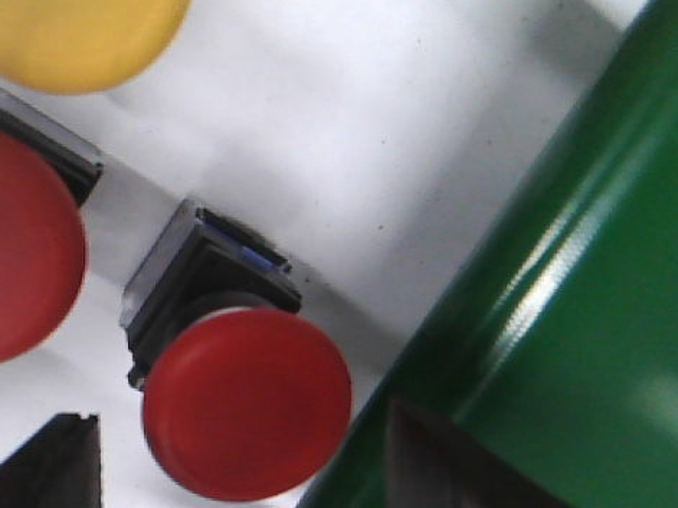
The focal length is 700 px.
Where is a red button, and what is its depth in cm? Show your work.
Location: (246, 403)
Endpoints: (144, 404), (350, 404)
Apparent size = 350 - 144 = 206 px
Physical size ~ 3.7 cm
Distance = focal length * physical size / apparent size = 700 * 3.7 / 206 = 12.6 cm
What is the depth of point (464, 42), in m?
0.183
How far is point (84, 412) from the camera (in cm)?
20.1
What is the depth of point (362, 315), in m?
0.206
